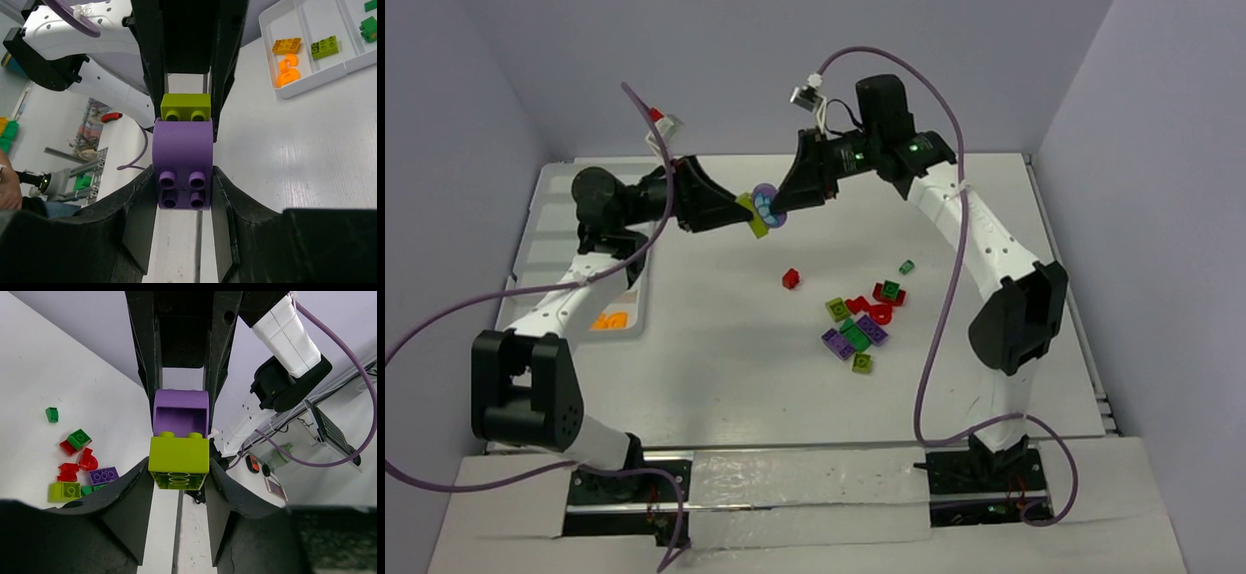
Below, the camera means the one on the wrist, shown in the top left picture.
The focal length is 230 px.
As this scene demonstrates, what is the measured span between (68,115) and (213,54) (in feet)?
8.56

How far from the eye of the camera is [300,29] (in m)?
0.56

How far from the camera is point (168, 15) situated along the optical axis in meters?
0.17

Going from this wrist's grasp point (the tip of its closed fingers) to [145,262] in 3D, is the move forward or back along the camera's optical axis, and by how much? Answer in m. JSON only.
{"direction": "back", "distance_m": 0.048}

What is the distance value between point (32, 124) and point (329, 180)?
2.46 m

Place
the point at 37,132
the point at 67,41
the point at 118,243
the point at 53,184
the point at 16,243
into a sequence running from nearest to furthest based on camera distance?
the point at 16,243 → the point at 118,243 → the point at 67,41 → the point at 53,184 → the point at 37,132

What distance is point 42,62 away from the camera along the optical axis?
36.2 centimetres

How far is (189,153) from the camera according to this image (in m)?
0.12

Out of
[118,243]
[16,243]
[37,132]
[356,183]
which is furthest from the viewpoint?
[37,132]

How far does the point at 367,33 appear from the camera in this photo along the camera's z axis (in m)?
0.42

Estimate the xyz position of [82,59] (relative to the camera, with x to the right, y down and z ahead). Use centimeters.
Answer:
(-20.8, -15.1, 43.0)

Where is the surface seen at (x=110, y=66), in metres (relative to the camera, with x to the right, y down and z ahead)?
(-0.298, -0.266, 0.828)

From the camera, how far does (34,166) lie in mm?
2041

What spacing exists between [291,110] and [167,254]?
44.5cm

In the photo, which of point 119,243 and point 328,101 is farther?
point 328,101

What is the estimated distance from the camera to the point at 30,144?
6.768 ft

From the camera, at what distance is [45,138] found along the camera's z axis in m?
2.18

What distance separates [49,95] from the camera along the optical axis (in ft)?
7.61

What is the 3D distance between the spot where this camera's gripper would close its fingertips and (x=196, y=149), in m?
0.03

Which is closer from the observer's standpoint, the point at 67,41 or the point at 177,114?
the point at 177,114

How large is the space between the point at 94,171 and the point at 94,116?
1477mm

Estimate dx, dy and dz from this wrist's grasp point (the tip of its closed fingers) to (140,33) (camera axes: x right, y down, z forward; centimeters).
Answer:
(-3.0, -9.0, 0.4)

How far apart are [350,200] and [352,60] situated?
0.25m

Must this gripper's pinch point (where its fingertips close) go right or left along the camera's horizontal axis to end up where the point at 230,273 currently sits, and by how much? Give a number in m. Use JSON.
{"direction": "right", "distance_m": 0.017}

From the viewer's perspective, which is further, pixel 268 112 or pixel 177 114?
pixel 268 112

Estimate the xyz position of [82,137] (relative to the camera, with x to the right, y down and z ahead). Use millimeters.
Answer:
(-1016, -30, 2107)

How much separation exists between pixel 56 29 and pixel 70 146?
2289 mm
